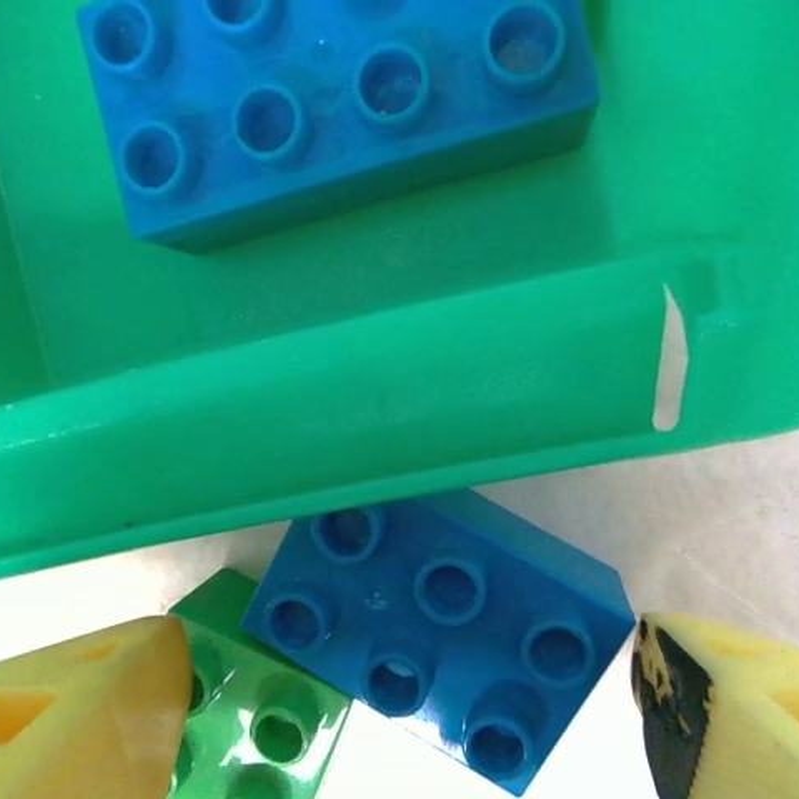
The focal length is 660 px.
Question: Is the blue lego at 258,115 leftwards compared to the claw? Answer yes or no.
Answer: yes

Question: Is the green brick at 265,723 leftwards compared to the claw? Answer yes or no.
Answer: yes

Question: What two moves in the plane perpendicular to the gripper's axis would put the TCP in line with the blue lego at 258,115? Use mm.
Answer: 20 millimeters to the left and 68 millimeters up

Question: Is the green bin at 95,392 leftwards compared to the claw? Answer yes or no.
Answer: yes

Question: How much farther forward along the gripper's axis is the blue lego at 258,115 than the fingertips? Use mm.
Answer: 26 millimeters

